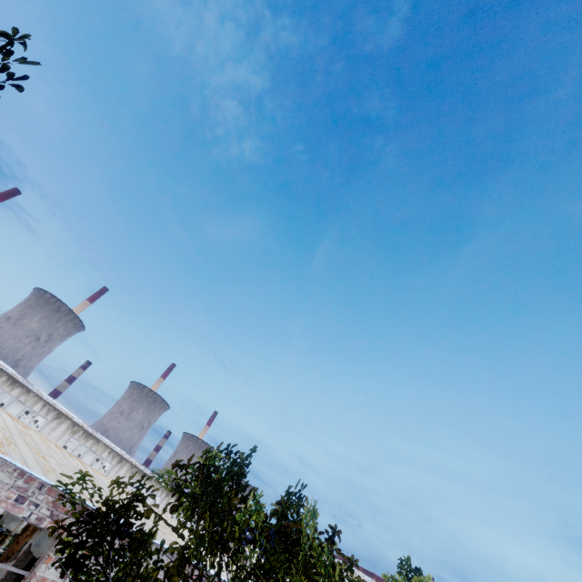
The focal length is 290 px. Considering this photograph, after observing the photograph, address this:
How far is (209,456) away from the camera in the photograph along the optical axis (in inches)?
287

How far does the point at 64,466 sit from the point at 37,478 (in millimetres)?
3231

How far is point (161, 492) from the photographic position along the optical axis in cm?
3281

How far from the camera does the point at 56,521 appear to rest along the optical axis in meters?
5.11

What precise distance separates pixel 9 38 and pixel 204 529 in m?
8.25

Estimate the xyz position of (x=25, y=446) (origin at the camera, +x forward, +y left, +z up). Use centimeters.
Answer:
(852, 776, -456)

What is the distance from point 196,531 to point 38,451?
24.1ft

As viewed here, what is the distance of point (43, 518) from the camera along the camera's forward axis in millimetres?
7121

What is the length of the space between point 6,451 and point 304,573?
290 inches

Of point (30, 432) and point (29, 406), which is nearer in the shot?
point (30, 432)

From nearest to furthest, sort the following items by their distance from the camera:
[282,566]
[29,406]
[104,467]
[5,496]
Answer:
[282,566] → [5,496] → [29,406] → [104,467]

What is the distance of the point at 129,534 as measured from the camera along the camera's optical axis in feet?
15.6

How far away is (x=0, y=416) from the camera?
973 centimetres

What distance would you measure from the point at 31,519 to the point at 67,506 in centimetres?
74

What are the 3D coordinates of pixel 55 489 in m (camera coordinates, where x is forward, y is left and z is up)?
(7.36, 5.94, -5.03)

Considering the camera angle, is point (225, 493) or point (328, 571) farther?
point (225, 493)

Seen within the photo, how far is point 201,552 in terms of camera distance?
628 cm

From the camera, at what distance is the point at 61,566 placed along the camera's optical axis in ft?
14.4

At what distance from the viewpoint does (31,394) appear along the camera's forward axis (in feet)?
78.9

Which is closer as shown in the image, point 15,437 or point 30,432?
point 15,437

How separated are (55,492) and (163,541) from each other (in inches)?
166

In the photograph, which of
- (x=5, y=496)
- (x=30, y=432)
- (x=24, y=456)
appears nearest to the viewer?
(x=5, y=496)

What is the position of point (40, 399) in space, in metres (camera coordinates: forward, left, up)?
(24.50, 21.09, -9.15)
